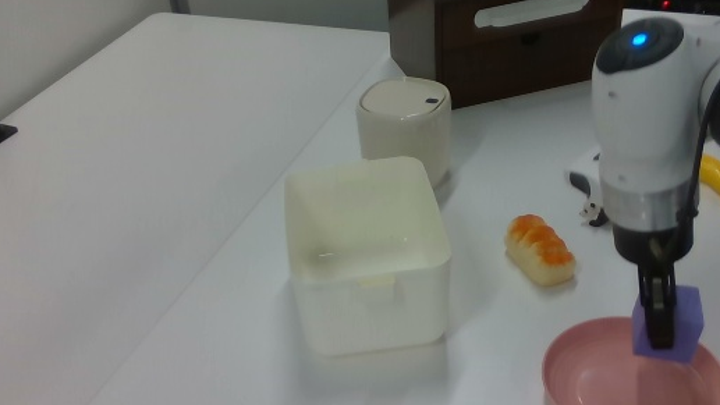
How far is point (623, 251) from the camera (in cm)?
82.3
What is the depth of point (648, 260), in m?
0.81
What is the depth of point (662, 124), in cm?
69.9
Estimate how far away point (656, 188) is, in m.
0.74
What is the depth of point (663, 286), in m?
0.82
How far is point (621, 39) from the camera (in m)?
0.70
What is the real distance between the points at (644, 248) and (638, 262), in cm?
2.1
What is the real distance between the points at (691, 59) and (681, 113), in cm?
4.4
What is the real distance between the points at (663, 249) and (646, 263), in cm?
2.3
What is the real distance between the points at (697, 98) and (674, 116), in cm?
3.5
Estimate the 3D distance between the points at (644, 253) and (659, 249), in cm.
1.5
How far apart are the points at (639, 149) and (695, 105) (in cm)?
5.9
